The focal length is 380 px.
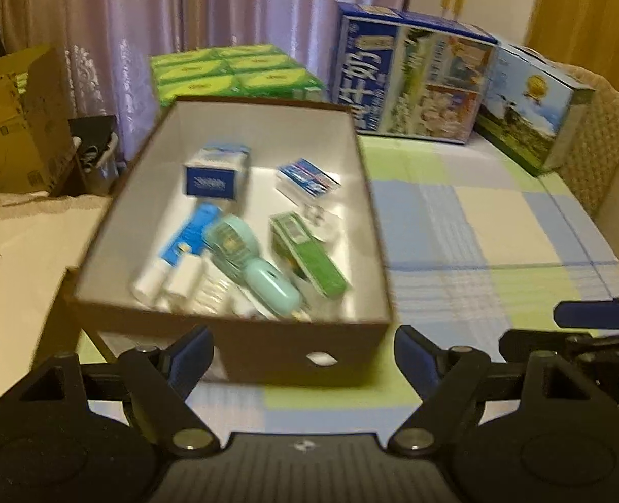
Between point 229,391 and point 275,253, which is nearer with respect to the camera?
point 229,391

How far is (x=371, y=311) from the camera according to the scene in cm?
31.4

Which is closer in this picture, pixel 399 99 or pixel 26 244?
pixel 399 99

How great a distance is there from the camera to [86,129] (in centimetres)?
138.4

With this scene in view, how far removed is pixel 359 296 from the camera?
367 millimetres

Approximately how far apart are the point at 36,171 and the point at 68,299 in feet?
3.105

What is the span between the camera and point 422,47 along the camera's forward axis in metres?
0.531

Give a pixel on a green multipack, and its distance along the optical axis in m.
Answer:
(236,67), 0.595 m

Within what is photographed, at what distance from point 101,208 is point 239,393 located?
737mm

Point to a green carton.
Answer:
(309, 253)

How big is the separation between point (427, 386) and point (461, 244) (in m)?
0.431

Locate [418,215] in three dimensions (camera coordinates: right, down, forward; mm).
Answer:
(156, -52, 527)

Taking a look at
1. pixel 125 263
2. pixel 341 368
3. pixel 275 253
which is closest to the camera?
pixel 341 368

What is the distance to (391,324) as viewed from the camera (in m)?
0.257

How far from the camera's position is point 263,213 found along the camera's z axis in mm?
492

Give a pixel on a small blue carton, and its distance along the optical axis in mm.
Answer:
(215, 175), 428 mm

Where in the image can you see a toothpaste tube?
(177, 251)

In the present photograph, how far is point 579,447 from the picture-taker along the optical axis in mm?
48

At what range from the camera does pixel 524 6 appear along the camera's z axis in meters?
0.627

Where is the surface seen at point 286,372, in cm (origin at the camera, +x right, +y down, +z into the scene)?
(-1.9, 10.2, 30.7)

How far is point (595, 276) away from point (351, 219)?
41.6cm

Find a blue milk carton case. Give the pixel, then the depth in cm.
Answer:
[410, 73], 56.7 cm
